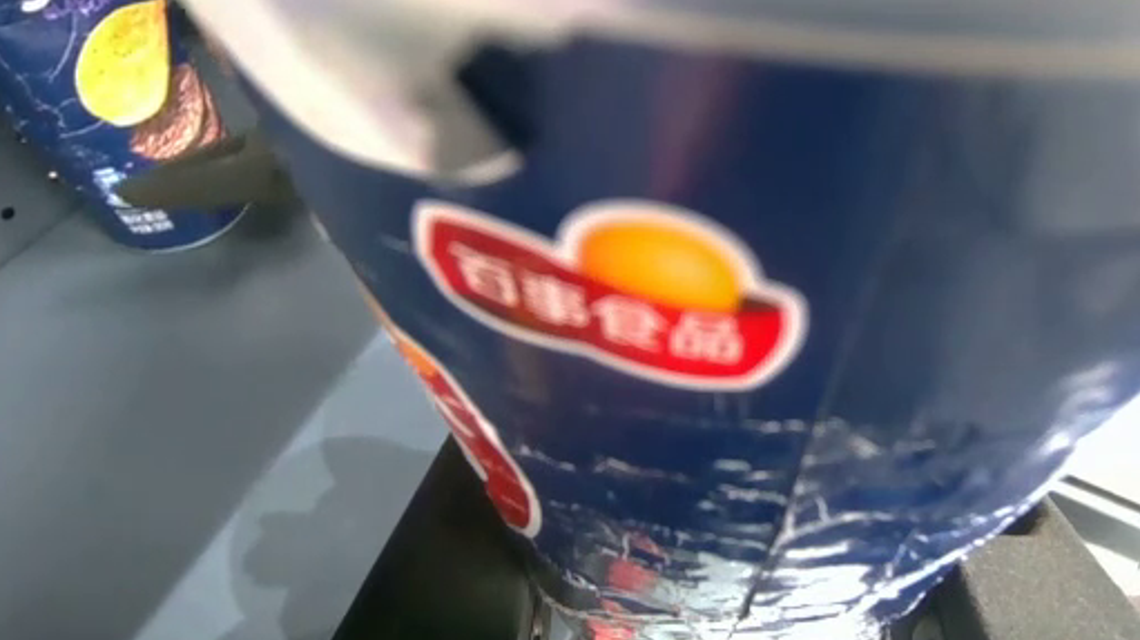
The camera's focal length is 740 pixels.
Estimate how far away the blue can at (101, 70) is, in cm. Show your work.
True span ≈ 6.1 cm
Opposite edges: (24, 137), (166, 15)
Apparent span = √((166 - 24)² + (137 - 15)²) = 187 px
Distance from the camera = focal length × true span / apparent span = 740 × 6.1 / 187 = 24.1 cm
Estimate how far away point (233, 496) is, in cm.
24.1
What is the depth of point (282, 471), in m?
0.247
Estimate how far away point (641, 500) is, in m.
0.065
